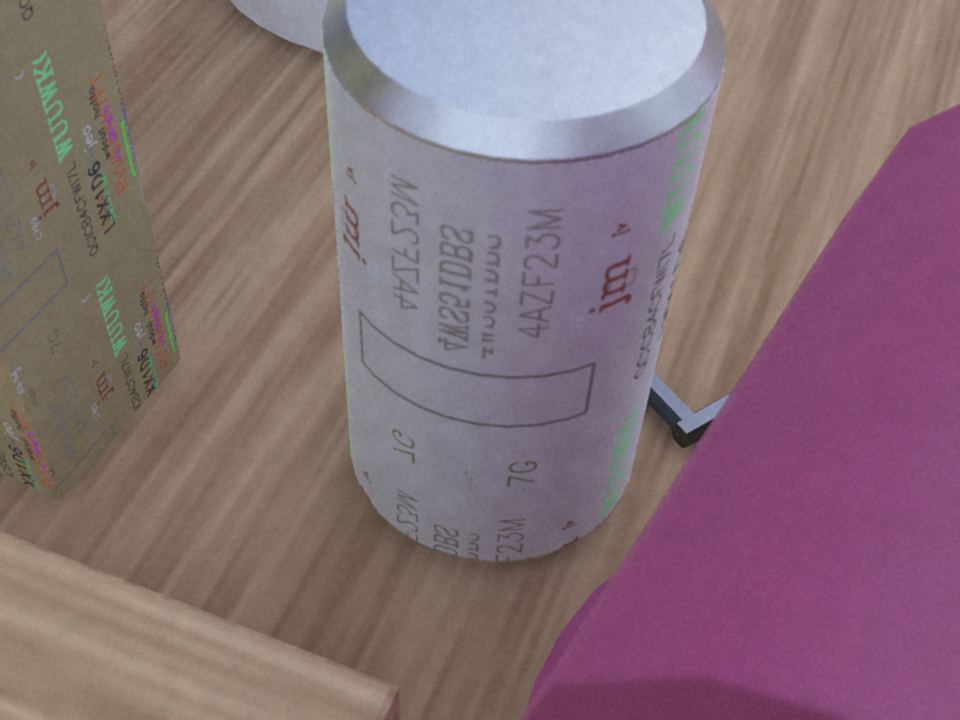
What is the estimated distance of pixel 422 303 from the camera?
0.693 ft

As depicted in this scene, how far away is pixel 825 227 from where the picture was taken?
347mm

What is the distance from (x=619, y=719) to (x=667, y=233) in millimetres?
107

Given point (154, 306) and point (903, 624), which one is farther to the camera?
point (154, 306)

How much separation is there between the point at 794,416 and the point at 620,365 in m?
0.097

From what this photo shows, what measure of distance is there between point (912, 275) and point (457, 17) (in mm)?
89

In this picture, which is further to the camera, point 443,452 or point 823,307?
point 443,452

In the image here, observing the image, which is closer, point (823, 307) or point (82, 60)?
point (823, 307)

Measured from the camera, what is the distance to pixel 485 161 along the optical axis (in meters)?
0.183

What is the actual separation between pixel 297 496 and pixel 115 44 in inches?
7.18

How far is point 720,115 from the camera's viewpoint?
0.377m

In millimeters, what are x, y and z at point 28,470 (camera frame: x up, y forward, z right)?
(-24, 275, -100)

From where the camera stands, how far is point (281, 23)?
383 mm

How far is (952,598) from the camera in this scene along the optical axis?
103 mm

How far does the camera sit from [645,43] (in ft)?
0.638

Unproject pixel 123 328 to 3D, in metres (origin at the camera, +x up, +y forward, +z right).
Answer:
(0.007, 0.277, -0.079)

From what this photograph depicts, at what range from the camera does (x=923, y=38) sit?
40.7 centimetres
